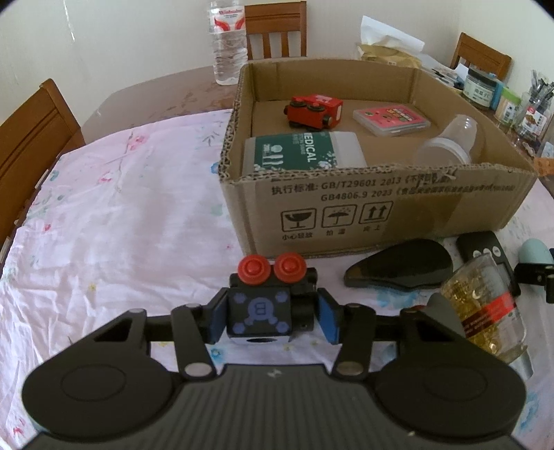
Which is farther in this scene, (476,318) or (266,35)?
(266,35)

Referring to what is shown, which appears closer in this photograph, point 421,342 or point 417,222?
point 421,342

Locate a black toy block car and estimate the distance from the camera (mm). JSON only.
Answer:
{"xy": [258, 309], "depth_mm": 127}

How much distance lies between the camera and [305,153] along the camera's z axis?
0.163m

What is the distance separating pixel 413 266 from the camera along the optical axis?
0.517ft

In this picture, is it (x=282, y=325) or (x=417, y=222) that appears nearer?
(x=282, y=325)

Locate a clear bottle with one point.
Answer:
(450, 142)

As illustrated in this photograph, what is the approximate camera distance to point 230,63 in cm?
36.5

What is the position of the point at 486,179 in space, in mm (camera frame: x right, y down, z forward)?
(139, -35, 123)

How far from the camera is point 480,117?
0.595ft

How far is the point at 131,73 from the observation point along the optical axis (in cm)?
92.5

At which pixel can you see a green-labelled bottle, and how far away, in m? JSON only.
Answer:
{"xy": [297, 154], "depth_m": 0.163}

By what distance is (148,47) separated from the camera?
2.775ft

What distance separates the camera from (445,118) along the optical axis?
0.798 ft

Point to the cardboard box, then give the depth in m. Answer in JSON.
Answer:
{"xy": [346, 207], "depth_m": 0.139}

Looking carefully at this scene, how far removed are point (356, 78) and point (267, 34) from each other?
2.898ft

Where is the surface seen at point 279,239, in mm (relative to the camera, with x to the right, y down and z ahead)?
(3, 4, 158)

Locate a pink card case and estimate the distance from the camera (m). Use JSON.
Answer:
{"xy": [391, 119], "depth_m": 0.251}

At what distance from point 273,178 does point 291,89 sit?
0.245 meters

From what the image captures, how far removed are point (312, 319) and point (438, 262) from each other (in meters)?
0.105

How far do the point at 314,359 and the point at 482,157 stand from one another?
251mm

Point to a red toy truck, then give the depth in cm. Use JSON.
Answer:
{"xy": [313, 109], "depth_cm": 23.4}

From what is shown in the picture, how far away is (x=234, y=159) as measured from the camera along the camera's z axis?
14.4cm
